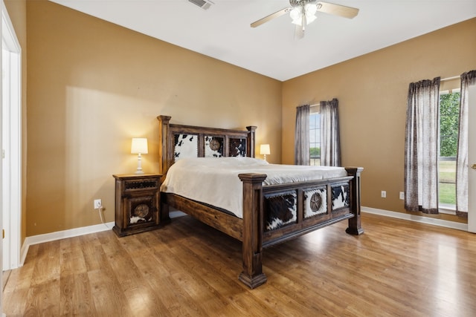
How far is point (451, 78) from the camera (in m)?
3.163
